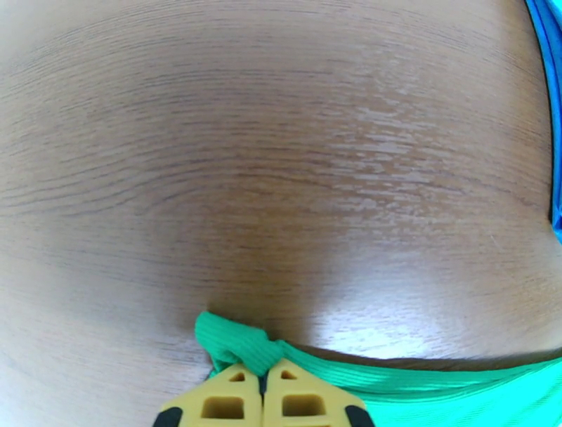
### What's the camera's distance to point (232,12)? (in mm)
68 mm

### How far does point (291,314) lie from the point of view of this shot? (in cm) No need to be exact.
9 cm

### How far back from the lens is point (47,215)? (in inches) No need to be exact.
3 in

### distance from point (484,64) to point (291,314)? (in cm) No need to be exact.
11 cm

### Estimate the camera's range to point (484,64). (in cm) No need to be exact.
7 cm

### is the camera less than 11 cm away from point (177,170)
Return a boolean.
True

